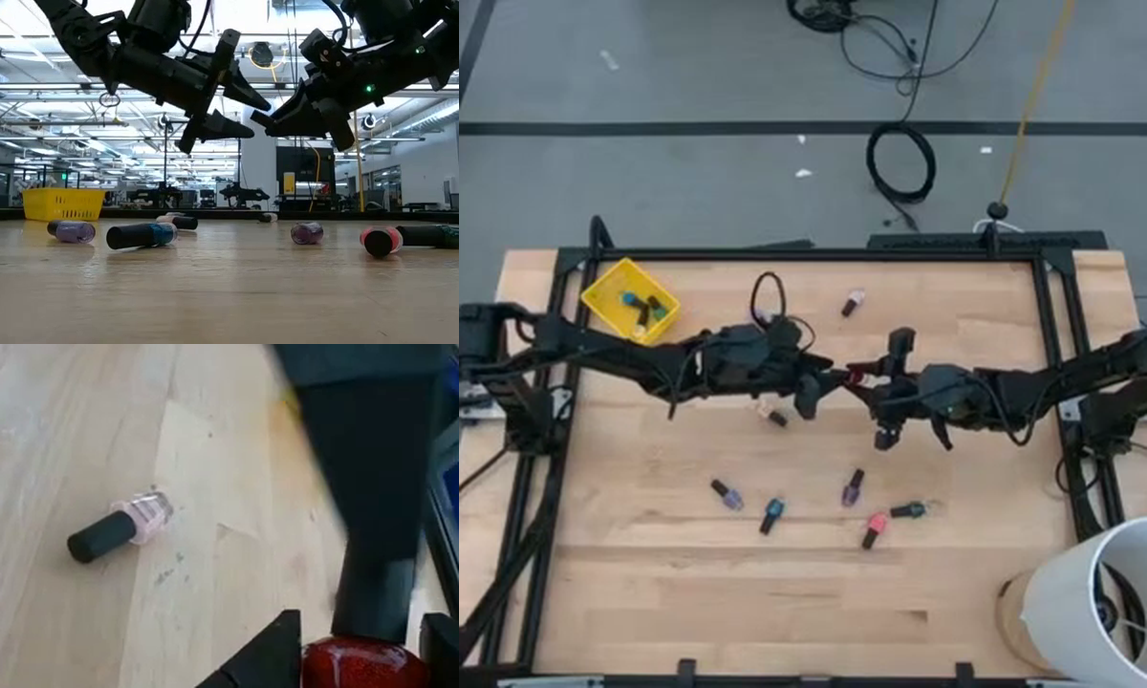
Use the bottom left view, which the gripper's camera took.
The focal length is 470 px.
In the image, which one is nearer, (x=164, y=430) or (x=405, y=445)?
(x=405, y=445)

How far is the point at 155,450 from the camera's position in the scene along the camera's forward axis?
31.7 cm

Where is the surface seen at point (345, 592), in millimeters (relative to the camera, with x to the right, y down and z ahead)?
(23, 15, 92)

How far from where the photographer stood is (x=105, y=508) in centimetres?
26.8

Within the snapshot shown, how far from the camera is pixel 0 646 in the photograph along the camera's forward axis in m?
0.20

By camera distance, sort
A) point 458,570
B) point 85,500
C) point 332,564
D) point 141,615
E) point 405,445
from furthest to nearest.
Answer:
point 458,570 > point 332,564 > point 85,500 > point 141,615 > point 405,445

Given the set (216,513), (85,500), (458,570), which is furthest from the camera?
(458,570)

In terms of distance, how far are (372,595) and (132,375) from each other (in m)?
0.30

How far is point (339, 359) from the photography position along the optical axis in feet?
0.27

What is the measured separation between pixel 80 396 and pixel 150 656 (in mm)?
168

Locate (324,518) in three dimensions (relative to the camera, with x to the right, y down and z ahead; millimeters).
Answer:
(79, 2, 386)

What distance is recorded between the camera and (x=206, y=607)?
0.26 metres

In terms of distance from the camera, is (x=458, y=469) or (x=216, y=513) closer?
(x=216, y=513)

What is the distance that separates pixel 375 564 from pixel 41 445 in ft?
0.74

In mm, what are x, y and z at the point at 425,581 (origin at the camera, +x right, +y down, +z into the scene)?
(183, 62, 418)

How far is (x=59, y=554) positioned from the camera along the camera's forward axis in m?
0.24

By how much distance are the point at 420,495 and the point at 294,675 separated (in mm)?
41

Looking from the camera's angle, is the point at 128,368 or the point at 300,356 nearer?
the point at 300,356

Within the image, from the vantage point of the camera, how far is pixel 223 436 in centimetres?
37.2

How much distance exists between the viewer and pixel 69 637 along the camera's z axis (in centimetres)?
21.4

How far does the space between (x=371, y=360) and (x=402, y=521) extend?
29mm

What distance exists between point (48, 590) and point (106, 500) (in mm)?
66

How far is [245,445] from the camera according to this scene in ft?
1.26
